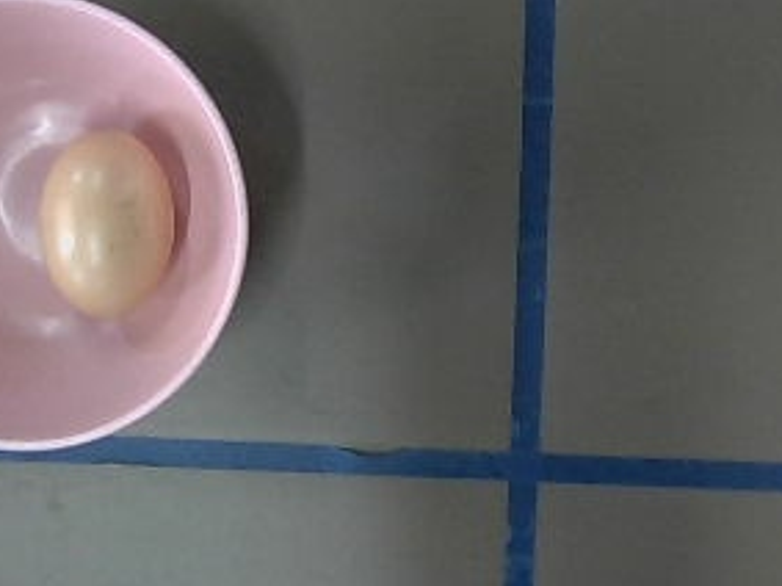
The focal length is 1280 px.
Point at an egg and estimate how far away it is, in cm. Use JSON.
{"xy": [109, 200], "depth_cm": 39.3}
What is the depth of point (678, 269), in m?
0.420
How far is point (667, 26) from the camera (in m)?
0.415
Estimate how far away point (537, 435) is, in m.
0.427
